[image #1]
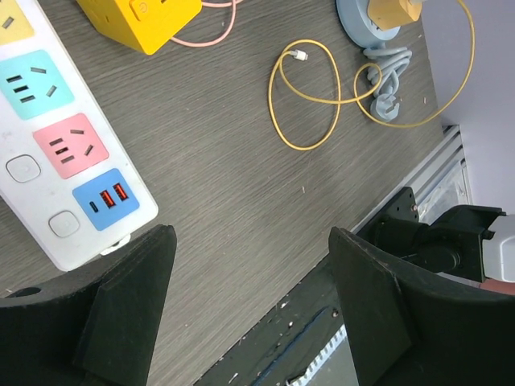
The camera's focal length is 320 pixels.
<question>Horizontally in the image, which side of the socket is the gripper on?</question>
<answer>right</answer>
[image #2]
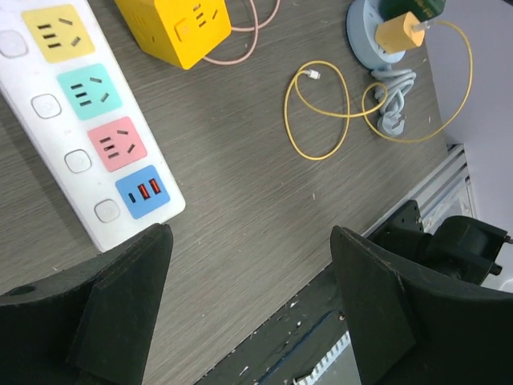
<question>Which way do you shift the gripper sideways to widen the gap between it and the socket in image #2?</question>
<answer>right</answer>
